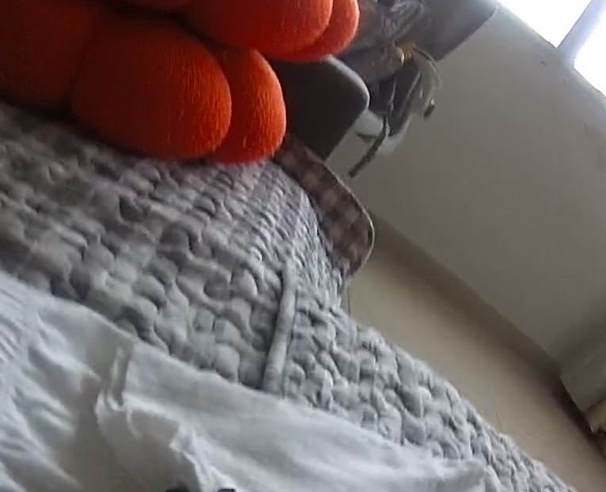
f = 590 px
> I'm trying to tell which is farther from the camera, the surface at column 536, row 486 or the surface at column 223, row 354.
the surface at column 536, row 486
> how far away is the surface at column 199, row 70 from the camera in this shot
43 cm
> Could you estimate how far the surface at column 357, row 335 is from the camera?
35 cm
